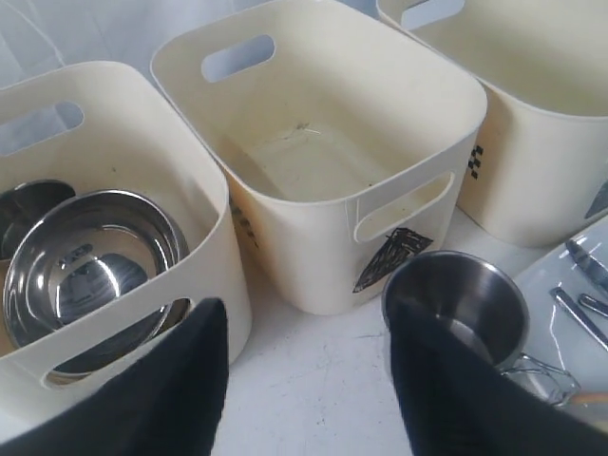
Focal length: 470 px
Relative to the polished round steel bowl at (x=104, y=241), is steering to the right a move toward or away from it? Answer: away from
If the polished round steel bowl at (x=104, y=241) were pushed to the right in the image, would it end up nearer the photo's centre? Answer: yes
